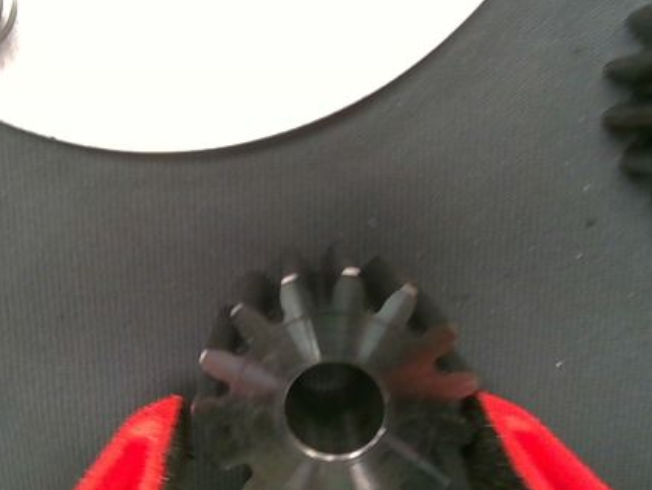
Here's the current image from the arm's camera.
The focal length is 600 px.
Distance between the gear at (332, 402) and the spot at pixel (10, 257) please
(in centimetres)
6.9 cm
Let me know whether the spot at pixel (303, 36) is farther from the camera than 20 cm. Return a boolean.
False
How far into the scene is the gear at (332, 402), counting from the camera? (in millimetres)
93 mm
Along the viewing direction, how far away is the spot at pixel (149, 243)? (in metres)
0.113 m
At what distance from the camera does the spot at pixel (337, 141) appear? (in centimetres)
11.1 cm
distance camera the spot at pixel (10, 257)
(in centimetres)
11.2 cm
